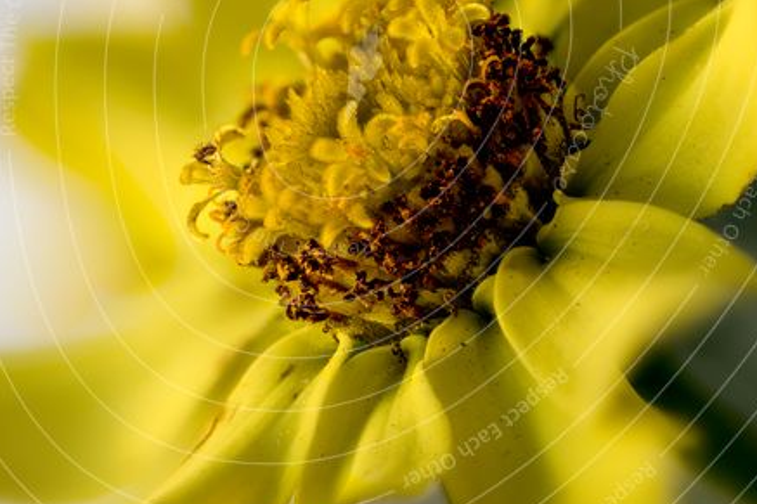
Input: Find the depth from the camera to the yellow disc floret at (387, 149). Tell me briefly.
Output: Estimated at 8.1 cm.
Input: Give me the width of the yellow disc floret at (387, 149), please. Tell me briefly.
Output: About 1.2 cm across.
